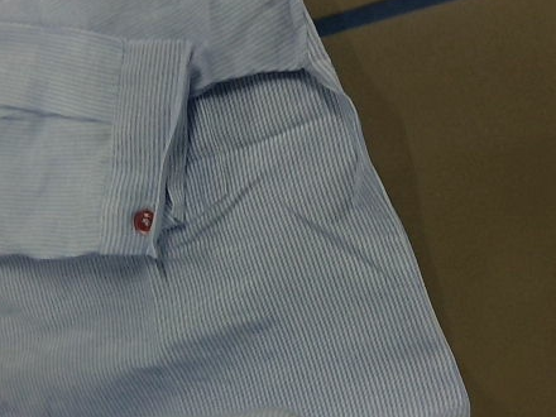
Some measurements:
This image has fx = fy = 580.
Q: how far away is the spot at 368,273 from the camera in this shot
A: Roughly 30.3 cm from the viewpoint.
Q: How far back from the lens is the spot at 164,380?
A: Depth: 33.1 cm.
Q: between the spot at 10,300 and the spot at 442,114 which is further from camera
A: My answer is the spot at 10,300.
